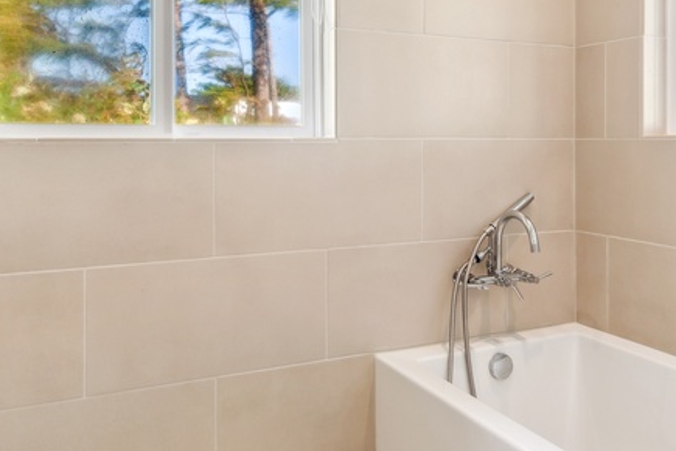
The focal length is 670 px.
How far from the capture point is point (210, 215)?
6.08 feet

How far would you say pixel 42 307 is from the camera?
1.73m

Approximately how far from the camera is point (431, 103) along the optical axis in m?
2.06

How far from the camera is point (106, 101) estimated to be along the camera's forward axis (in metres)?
1.81

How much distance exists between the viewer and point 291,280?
1965 mm

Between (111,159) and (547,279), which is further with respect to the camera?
(547,279)

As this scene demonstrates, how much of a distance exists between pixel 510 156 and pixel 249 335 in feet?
3.29

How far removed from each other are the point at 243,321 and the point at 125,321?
1.01ft

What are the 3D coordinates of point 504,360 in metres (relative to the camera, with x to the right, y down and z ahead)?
(0.51, 0.40, 2.10)

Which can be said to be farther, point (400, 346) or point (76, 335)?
point (400, 346)

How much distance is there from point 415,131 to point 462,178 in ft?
0.73

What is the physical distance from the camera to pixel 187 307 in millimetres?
1862

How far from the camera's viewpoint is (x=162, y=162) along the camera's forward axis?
70.4 inches

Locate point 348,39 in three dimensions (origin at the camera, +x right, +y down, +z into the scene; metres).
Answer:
(0.03, -0.55, 1.94)

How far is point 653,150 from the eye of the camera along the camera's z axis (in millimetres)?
2008

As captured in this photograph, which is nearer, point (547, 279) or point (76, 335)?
point (76, 335)

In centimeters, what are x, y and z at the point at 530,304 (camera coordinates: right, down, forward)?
(66, 26, 229)

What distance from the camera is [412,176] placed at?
2069 mm

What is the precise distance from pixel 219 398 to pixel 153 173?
64 centimetres

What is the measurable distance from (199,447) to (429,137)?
109 centimetres

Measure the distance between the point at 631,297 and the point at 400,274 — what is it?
0.76 meters
